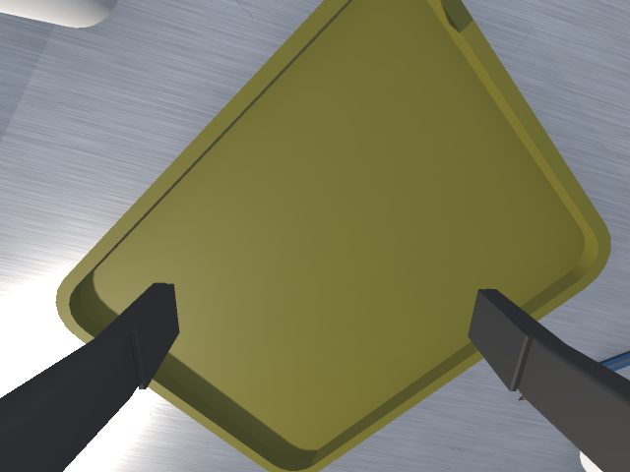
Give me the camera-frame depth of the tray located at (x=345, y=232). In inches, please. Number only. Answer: 7.5
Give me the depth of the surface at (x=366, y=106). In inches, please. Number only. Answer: 6.7
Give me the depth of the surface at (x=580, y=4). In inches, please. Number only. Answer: 6.3
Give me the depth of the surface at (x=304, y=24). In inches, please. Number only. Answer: 5.8
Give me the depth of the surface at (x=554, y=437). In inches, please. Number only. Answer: 10.0
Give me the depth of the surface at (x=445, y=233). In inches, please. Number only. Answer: 7.6
